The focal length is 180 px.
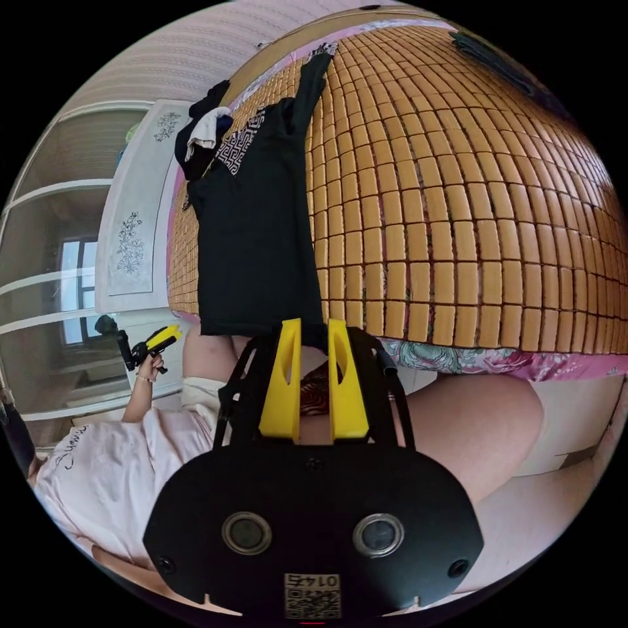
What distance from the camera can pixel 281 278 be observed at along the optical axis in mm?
280

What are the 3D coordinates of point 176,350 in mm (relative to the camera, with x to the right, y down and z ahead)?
(-1133, 248, 1238)

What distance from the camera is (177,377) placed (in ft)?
4.086

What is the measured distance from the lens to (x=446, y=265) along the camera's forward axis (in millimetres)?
149

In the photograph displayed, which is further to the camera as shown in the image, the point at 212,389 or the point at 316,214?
the point at 212,389

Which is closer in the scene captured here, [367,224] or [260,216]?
[367,224]

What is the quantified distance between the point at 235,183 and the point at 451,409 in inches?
23.07

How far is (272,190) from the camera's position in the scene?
277mm

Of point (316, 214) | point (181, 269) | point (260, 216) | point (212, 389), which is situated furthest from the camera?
point (181, 269)

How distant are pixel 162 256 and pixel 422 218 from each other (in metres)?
1.425

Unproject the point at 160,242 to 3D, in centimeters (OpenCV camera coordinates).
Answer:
(-104.2, -52.1, 91.1)

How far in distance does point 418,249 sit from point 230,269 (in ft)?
1.184

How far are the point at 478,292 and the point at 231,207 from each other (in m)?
0.485

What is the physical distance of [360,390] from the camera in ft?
0.236

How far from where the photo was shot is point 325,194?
22.1 centimetres

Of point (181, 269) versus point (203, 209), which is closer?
point (203, 209)

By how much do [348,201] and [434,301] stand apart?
0.517ft

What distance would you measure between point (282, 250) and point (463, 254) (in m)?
0.243

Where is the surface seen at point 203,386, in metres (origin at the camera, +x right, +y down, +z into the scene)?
(-0.287, 0.171, 0.404)

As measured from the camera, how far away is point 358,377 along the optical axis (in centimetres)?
7.8

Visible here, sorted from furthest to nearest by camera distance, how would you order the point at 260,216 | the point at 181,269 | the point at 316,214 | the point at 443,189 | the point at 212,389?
the point at 181,269
the point at 212,389
the point at 260,216
the point at 316,214
the point at 443,189

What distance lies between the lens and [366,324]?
21.0 centimetres

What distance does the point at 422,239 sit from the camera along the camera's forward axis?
159 mm
